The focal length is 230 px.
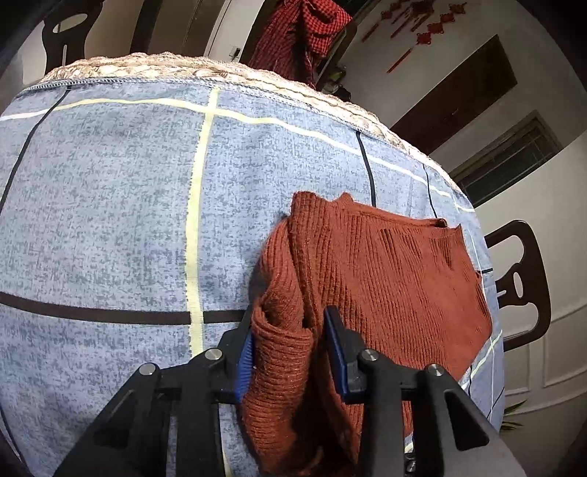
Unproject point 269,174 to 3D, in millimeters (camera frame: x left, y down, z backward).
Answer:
(15, -54, -151)

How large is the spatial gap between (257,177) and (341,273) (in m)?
0.084

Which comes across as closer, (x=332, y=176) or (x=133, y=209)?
(x=133, y=209)

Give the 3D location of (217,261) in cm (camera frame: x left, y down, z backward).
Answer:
(4.0, 0.5, -11.8)

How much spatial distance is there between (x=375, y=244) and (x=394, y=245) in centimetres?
2.4

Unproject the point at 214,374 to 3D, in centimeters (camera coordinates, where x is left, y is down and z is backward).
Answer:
(2.7, 4.3, -6.8)

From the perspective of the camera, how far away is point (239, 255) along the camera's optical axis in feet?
0.411

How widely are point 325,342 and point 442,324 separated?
5.60 inches

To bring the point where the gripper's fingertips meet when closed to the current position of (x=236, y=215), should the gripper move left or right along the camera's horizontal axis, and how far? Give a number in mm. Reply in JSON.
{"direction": "left", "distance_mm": 32}

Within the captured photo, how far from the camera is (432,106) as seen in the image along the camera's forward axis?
153.5 centimetres

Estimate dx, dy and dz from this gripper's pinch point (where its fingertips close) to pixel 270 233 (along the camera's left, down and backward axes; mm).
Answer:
(12, -45, -7)

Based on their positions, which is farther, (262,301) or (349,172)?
(349,172)

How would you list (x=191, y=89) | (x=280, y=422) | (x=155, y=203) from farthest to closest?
1. (x=191, y=89)
2. (x=155, y=203)
3. (x=280, y=422)

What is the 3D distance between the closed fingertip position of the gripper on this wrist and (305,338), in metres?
0.036

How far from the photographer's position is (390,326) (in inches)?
5.43

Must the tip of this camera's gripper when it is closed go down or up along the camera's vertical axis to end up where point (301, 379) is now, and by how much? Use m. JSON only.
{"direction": "down", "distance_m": 0.025}

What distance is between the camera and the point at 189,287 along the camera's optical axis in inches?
4.22

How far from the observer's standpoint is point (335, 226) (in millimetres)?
143

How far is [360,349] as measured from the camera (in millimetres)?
81

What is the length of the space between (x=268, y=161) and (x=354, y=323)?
0.123 m

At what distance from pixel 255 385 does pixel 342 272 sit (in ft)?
0.257

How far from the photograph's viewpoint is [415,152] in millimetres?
375

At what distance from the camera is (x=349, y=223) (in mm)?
157

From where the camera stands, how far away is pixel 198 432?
1.64 inches

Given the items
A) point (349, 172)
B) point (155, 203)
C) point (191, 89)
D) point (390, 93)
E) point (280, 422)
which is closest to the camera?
point (280, 422)

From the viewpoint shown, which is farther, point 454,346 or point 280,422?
point 454,346

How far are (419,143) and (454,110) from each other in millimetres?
633
